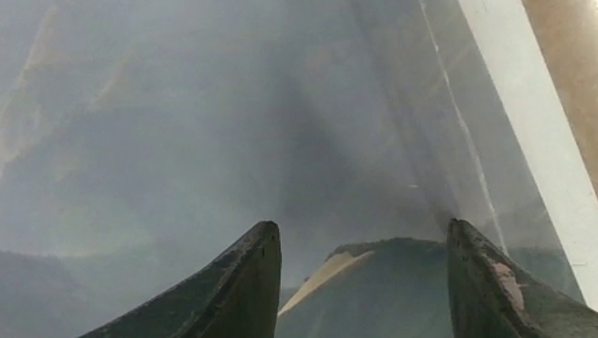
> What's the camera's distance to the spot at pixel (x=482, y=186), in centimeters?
14.4 centimeters
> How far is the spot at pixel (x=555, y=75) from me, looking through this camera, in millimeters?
127 millimeters
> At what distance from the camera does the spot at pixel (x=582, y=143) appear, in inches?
5.2 inches
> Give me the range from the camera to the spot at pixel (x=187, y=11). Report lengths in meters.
0.143 meters
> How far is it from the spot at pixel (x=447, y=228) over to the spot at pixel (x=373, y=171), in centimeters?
2.5 centimeters
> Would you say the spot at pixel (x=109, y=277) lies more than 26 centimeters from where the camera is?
no
